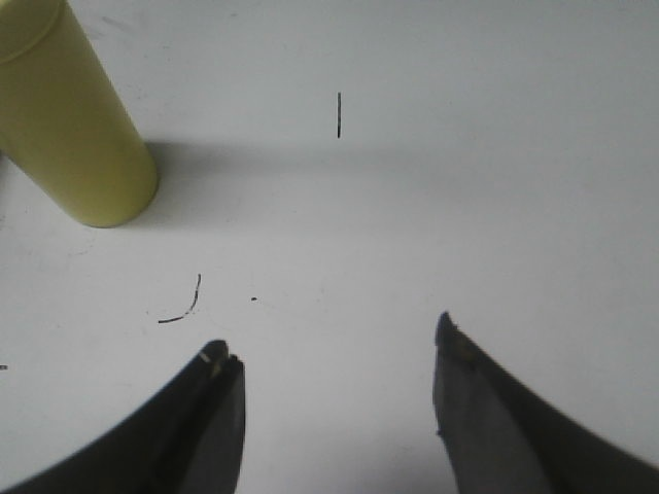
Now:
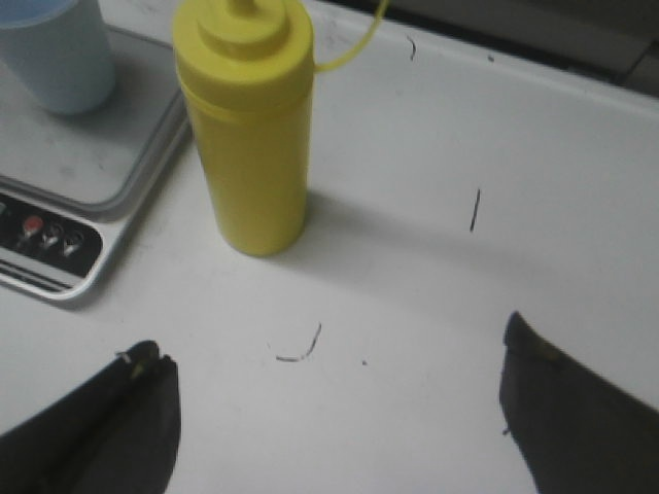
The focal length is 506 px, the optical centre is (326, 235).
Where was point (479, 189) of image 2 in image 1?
[339, 93]
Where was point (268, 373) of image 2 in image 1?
[153, 340]
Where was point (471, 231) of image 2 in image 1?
[338, 137]
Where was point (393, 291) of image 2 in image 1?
[270, 220]
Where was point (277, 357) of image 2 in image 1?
[159, 321]
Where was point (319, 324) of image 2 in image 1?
[199, 275]
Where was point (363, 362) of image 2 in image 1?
[253, 299]
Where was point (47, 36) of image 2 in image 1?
out of view
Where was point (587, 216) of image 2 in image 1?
[450, 91]
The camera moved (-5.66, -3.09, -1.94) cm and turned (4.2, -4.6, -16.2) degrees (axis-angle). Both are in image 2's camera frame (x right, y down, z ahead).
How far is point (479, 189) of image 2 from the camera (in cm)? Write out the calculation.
Match in image 1: (339, 93)
Lens distortion: small
With the camera's turn undone = (339, 93) rotated by (-4.2, 4.6, 16.2) degrees = (412, 146)
Disparity in x = 412 - 479 = -67 px
Pixels from centre = 412 - 326 = 86 px
Depth = (focal length × move right - pixels from centre × move ahead) / disparity = (506 × (-5.66) - 86 × (-1.94)) / (-67) = (-2863.96 - (-166.84)) / (-67) = -2697.12 / (-67) = 40.3 cm
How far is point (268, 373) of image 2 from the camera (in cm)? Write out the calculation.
Match in image 1: (153, 340)
Lens distortion: small
With the camera's turn undone = (153, 340) rotated by (-4.2, 4.6, 16.2) degrees = (168, 329)
Disparity in x = 168 - 268 = -100 px
Pixels from centre = 168 - 326 = -158 px
Depth = (focal length × move right - pixels from centre × move ahead) / disparity = (506 × (-5.66) - (-158) × (-1.94)) / (-100) = (-2863.96 - 306.52) / (-100) = -3170.48 / (-100) = 31.7 cm
